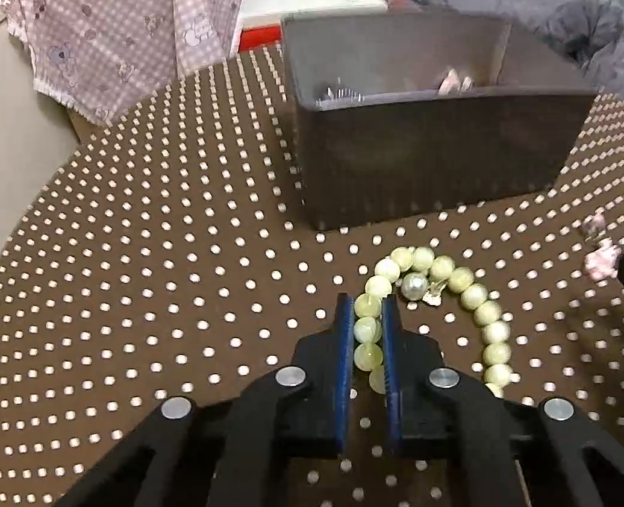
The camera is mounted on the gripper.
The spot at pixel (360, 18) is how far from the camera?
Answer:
16.9 cm
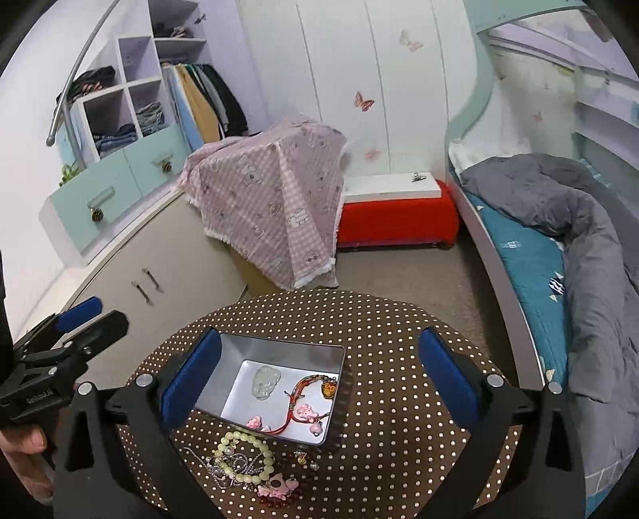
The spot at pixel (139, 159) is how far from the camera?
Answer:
75.4 cm
